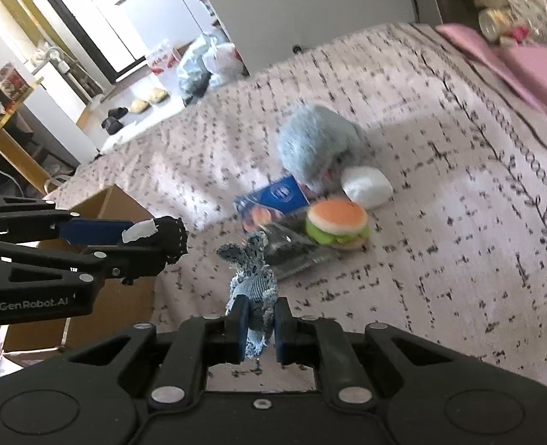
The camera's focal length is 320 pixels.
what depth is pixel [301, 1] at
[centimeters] 122.6 cm
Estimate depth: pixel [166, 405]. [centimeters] 5.1 cm
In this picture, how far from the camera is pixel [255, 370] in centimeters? 24.5 cm
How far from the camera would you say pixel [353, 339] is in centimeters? 8.7 cm
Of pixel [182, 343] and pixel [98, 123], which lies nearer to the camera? Pixel [182, 343]
